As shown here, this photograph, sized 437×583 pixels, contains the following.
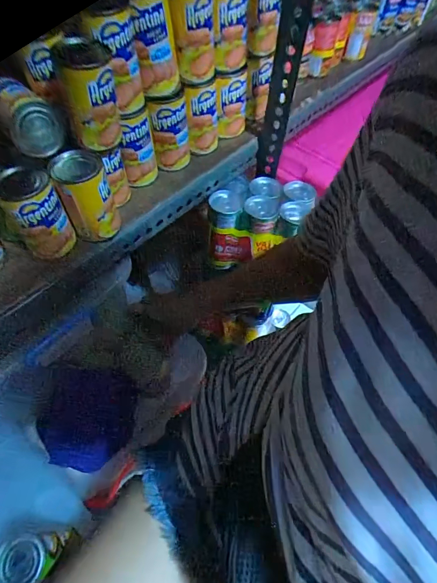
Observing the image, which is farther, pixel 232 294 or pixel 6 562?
pixel 232 294

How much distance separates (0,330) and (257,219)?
413 millimetres

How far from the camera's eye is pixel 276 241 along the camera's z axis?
0.53m

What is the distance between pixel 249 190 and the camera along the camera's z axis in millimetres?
538

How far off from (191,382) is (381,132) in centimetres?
54.2

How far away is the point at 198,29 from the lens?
1.319ft

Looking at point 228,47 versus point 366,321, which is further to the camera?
point 228,47

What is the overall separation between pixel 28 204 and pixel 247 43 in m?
0.36

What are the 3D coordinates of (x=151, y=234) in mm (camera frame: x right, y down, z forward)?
(-89, -77, 469)

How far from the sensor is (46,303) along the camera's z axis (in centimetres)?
54.3

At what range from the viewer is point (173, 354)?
2.060 ft

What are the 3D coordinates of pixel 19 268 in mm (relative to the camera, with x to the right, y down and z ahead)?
(-285, -33, 499)

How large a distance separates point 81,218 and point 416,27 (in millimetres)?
861

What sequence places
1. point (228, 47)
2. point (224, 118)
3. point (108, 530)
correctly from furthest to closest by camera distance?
1. point (224, 118)
2. point (228, 47)
3. point (108, 530)

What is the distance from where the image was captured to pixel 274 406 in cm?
30.0

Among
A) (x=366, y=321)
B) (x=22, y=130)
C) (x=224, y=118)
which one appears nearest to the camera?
(x=366, y=321)

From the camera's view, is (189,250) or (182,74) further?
(189,250)

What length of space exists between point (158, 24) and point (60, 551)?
57.3 centimetres

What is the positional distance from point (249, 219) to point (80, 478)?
0.47 meters

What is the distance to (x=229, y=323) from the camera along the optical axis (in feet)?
2.12

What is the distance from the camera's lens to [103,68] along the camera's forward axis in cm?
31.8

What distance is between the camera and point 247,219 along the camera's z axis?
0.51 metres

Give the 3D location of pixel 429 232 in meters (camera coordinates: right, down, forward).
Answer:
(0.081, -0.023, 0.134)
